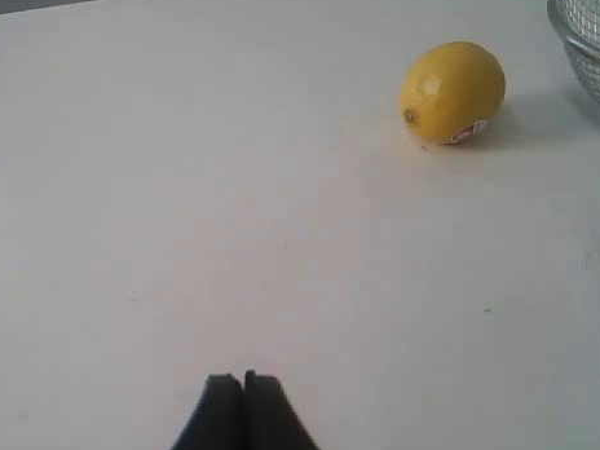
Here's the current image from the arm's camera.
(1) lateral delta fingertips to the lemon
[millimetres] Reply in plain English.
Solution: The lateral shift required before the jaws line up with the lemon is 123 millimetres to the right.
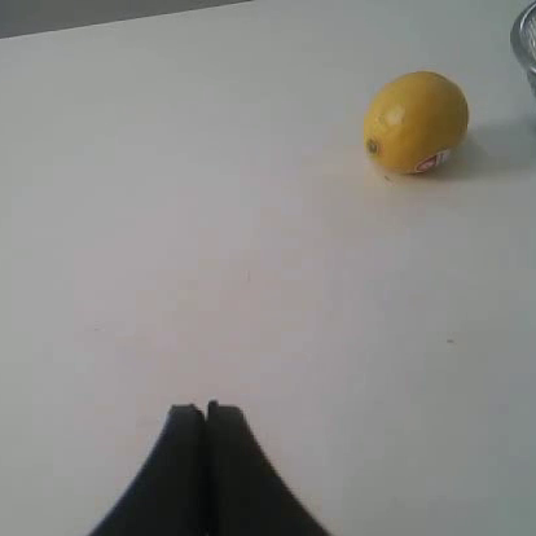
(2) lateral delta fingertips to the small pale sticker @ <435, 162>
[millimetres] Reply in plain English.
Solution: The lateral shift required before the jaws line up with the small pale sticker @ <435, 162> is 141 millimetres to the right.
